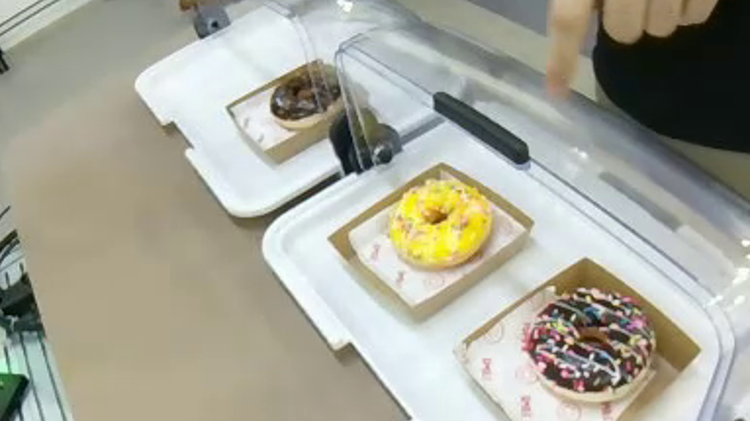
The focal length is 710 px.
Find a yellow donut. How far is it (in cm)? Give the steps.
Position in the image: (441, 218)
Opposite edges: (390, 225), (490, 225)
Size in pixels = 490 - 390 = 100 px
Actual size ≈ 9.2 cm
Distance = focal length · actual size / size in pixels = 710 · 9.2 / 100 = 65.3 cm
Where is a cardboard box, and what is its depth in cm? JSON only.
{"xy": [480, 267], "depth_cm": 59.2}
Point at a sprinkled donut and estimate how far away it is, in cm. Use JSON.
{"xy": [590, 345], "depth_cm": 48.5}
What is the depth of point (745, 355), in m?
0.325
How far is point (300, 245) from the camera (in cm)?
68.6
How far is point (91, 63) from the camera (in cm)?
324.8
